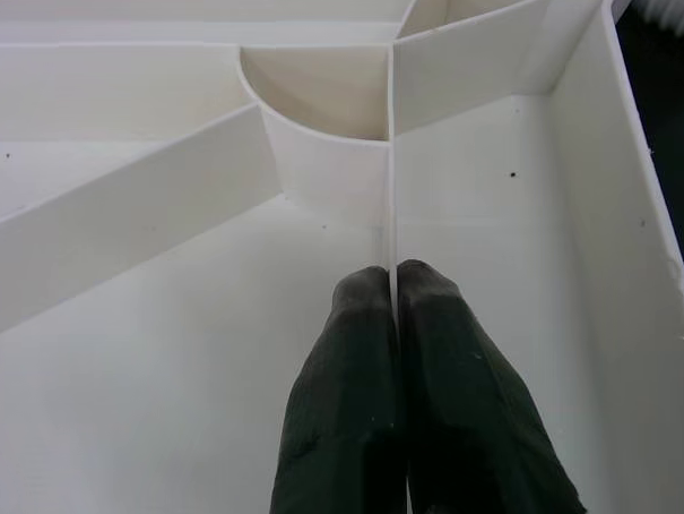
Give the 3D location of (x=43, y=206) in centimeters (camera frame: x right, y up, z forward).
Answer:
(-7.6, 1.3, 11.8)

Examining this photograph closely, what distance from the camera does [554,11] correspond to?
122 millimetres

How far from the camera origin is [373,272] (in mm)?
93

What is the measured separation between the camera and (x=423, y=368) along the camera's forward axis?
61 mm

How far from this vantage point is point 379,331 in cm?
6.5

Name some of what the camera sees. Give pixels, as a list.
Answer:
- thin rib (390, 157)

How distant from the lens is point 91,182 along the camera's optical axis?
11.9cm

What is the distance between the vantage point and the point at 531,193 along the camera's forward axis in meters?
0.141

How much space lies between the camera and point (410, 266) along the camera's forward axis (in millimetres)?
90

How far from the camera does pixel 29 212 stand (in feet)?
0.387

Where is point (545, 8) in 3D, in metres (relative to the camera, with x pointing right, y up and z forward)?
(0.055, 0.067, 0.123)
